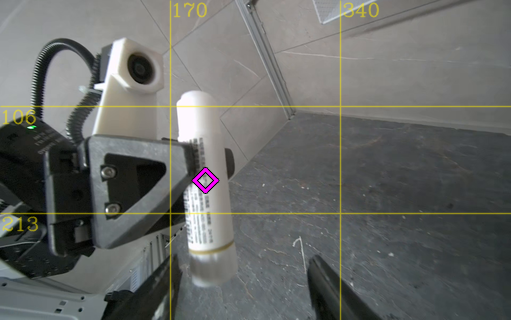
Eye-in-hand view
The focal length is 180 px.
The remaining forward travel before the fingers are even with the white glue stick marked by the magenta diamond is 1.4 cm.
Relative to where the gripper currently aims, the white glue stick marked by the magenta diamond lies 1.8 cm to the left and 3.9 cm up.
